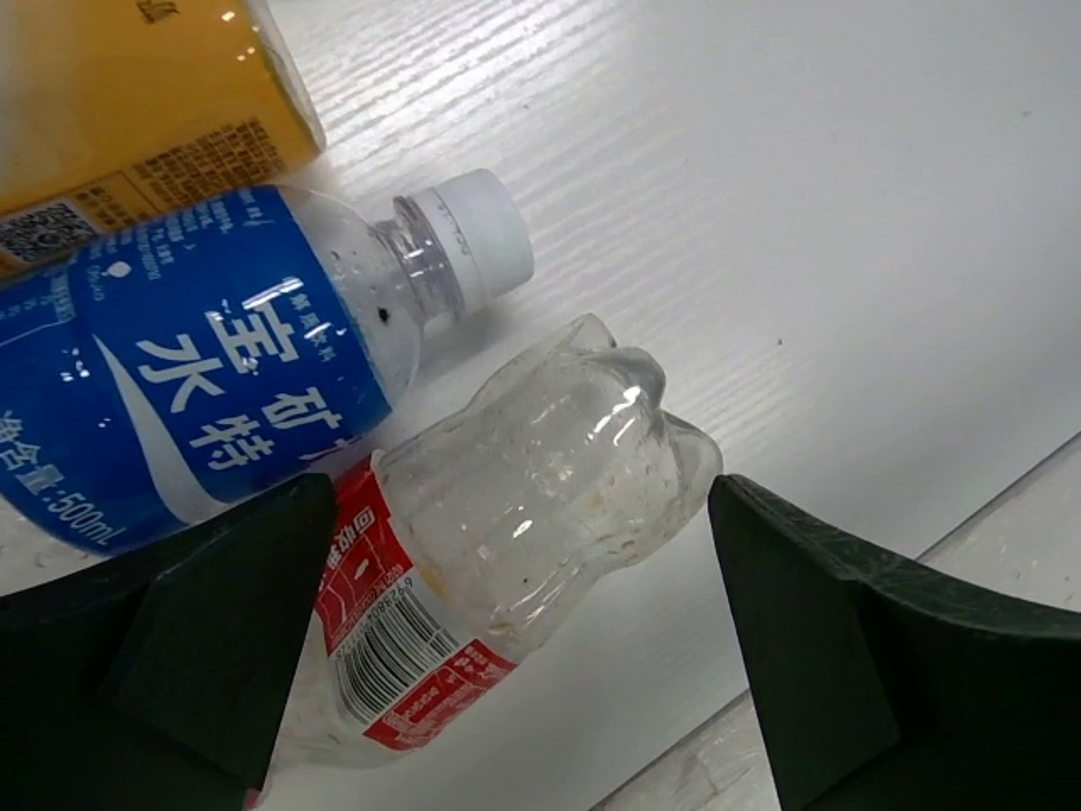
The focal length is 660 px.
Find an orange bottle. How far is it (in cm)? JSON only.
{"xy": [135, 102], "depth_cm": 11.8}
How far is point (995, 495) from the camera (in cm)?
23.6
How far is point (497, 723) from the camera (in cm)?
20.3
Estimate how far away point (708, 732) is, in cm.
21.8
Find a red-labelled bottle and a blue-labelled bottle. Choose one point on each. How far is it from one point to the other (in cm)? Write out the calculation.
Red-labelled bottle: at (509, 522), depth ≈ 13.8 cm
Blue-labelled bottle: at (203, 381), depth ≈ 12.0 cm
Offset in the image plane ≈ 6.2 cm
Depth offset = 13.8 − 12.0 = 1.8 cm
Total distance = √(offset in the image plane² + depth offset²) = √(6.2² + 1.8²) = 6.5 cm
